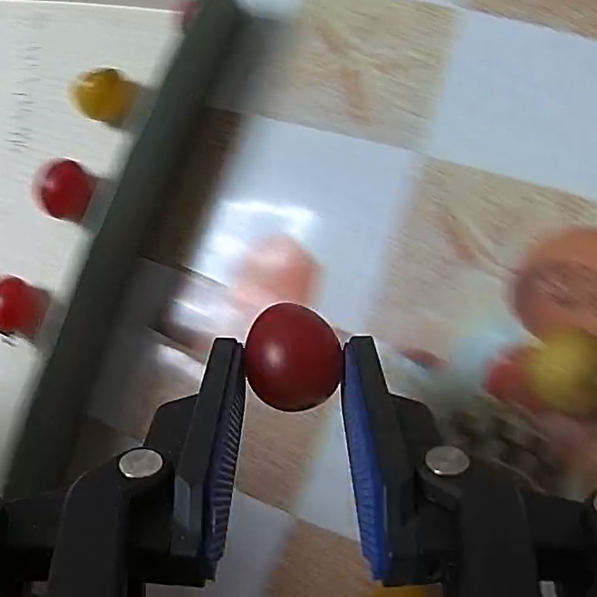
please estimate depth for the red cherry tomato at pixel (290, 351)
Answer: ~11.5 centimetres
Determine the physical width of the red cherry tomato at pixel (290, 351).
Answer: ~2.3 centimetres
